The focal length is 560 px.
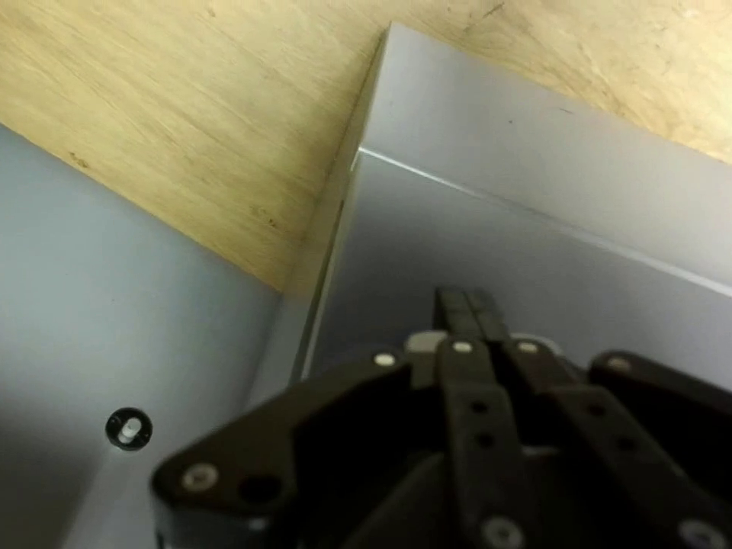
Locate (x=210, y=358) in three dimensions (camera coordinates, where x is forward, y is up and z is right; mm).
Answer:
(1090, -166, -305)

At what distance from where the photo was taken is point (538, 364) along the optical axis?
0.12 metres

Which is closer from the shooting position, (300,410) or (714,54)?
(300,410)

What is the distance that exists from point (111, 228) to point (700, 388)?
1.15 metres

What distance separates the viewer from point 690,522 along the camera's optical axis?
72 mm

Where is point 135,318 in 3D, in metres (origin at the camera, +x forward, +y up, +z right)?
(1.031, -0.082, -0.430)

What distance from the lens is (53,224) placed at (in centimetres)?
102.9

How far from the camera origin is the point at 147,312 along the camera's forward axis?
3.460ft

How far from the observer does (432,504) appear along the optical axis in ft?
0.28

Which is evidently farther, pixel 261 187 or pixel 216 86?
pixel 261 187

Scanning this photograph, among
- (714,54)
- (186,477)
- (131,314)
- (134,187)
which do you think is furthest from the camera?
(131,314)

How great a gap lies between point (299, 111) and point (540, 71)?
0.26m

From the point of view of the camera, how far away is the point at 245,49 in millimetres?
596

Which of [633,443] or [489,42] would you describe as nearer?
[633,443]

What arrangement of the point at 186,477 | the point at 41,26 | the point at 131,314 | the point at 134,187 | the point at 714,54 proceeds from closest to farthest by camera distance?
the point at 186,477, the point at 714,54, the point at 41,26, the point at 134,187, the point at 131,314

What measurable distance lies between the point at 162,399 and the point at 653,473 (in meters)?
1.01

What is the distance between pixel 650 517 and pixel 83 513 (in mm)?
922

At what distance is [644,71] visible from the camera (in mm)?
569

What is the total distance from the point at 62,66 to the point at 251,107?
0.22 metres

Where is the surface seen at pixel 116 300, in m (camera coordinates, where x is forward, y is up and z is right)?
(1.027, -0.049, -0.464)

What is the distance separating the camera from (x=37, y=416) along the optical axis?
84.1 cm

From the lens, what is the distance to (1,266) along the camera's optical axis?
3.040ft

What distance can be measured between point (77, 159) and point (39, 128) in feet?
0.18
